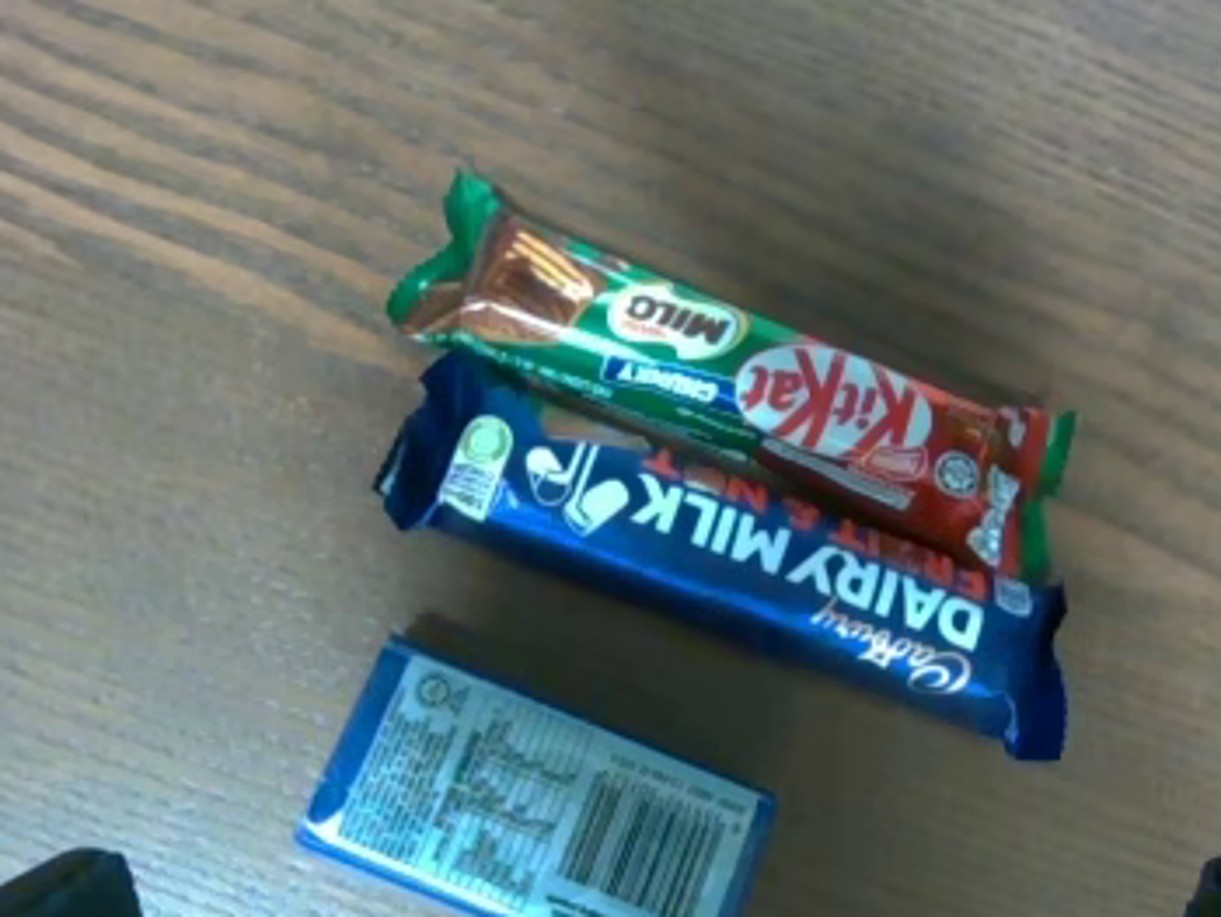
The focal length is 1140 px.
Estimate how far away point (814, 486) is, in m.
0.230
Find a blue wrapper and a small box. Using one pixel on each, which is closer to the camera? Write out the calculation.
Blue wrapper: pixel (622, 514), depth ≈ 21.8 cm
Small box: pixel (490, 800), depth ≈ 19.7 cm
Compare the depths: 19.7 < 21.8
Answer: small box
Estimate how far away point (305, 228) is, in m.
0.238
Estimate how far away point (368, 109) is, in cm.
24.6
